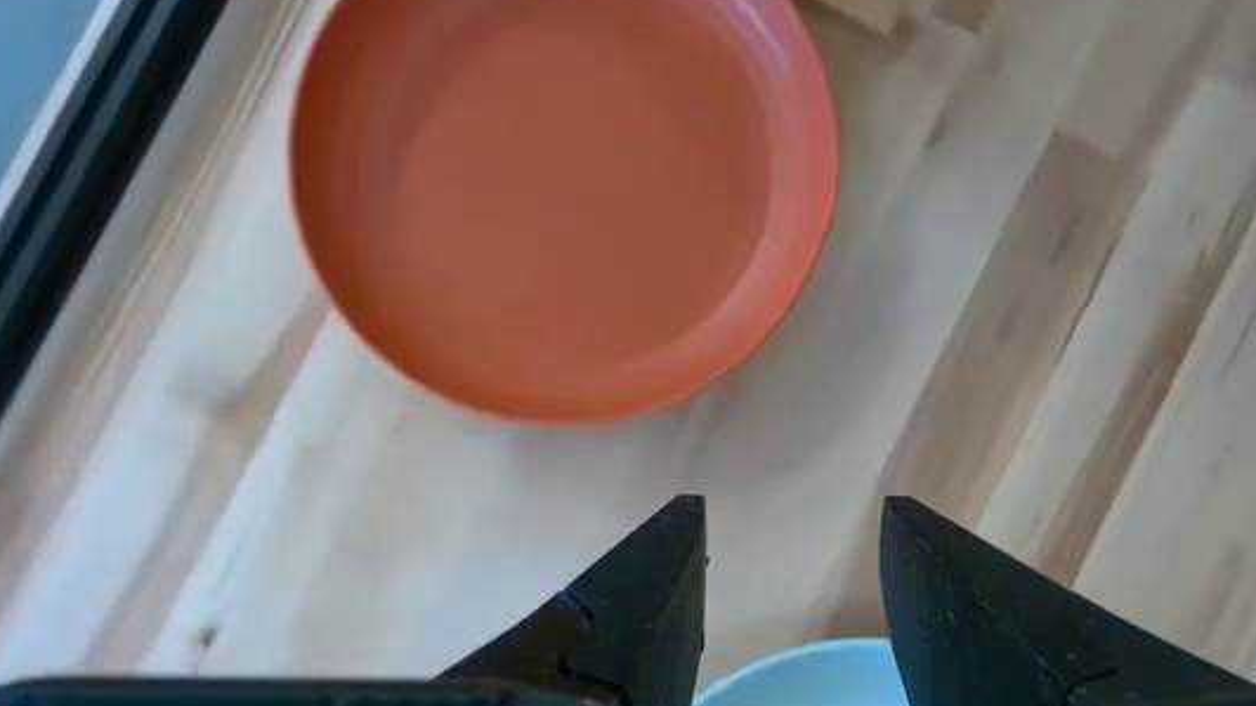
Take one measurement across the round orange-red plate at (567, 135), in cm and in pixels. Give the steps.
Physical size ≈ 19.7 cm
Edge pixels: (293, 194), (834, 194)
Size in pixels = 834 - 293 = 541 px
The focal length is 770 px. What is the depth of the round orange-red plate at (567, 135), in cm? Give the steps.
Distance from the camera = focal length × physical size / size in pixels = 770 × 19.7 / 541 = 28.0 cm
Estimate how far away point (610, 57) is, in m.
0.298
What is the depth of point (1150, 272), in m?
0.308
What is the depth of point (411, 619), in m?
0.301
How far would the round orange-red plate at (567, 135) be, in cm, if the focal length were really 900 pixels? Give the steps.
Distance from the camera = focal length × physical size / size in pixels = 900 × 19.7 / 541 = 32.8 cm
